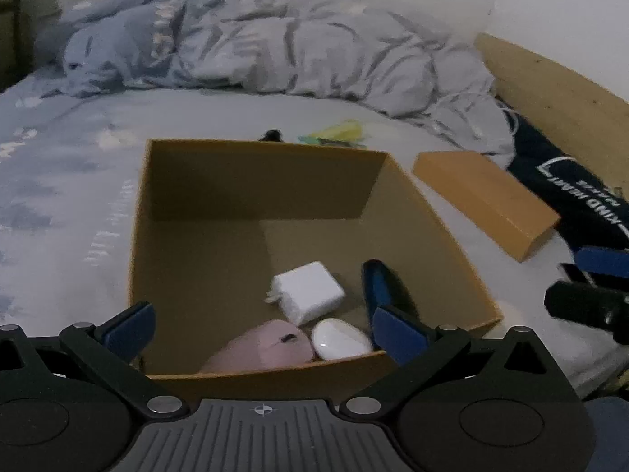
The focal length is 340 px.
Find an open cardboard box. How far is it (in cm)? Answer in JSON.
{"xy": [160, 175], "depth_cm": 37.6}
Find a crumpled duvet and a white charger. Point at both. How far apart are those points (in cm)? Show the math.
Crumpled duvet: pixel (268, 49), depth ≈ 88.8 cm
White charger: pixel (307, 293), depth ≈ 34.1 cm
Difference in the image plane ≈ 57.8 cm
Depth difference = 88.8 - 34.1 = 54.7 cm
Total distance = √(difference in the image plane² + depth difference²) = √(57.8² + 54.7²) = 79.6 cm
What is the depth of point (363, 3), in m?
1.060
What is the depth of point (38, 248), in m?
0.356
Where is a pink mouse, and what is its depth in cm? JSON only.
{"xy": [264, 349], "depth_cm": 28.1}
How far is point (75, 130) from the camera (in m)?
0.612
